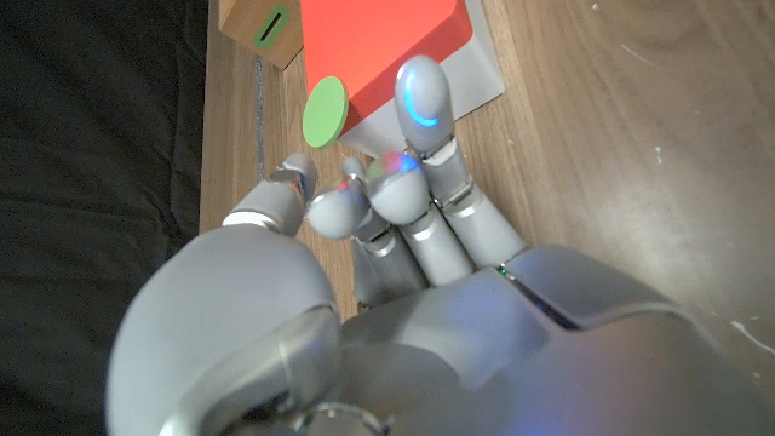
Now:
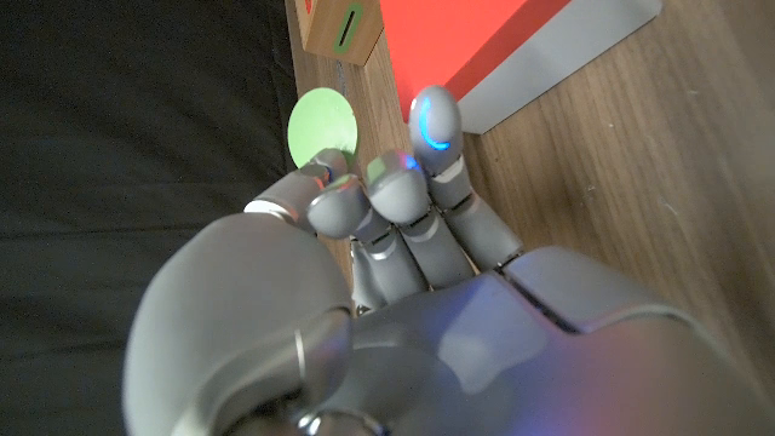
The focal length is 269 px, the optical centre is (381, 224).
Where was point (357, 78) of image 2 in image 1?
[275, 78]
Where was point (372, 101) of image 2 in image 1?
[286, 103]
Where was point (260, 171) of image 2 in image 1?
[136, 149]
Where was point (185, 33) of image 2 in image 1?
out of view
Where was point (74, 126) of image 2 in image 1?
out of view
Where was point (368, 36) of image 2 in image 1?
[292, 43]
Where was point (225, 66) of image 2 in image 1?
[113, 18]
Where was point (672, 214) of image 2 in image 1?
hidden
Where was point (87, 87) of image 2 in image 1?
out of view
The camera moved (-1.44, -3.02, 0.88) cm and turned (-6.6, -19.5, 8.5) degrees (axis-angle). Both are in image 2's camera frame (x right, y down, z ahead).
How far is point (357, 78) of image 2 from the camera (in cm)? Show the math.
Same point in image 1: (275, 78)
Lens distortion: small, but non-square pixels can throw off triangulation
Estimated depth ≈ 41.7 cm
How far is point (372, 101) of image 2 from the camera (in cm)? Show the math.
Same point in image 1: (286, 103)
Lens distortion: small, but non-square pixels can throw off triangulation
Estimated depth ≈ 38.3 cm
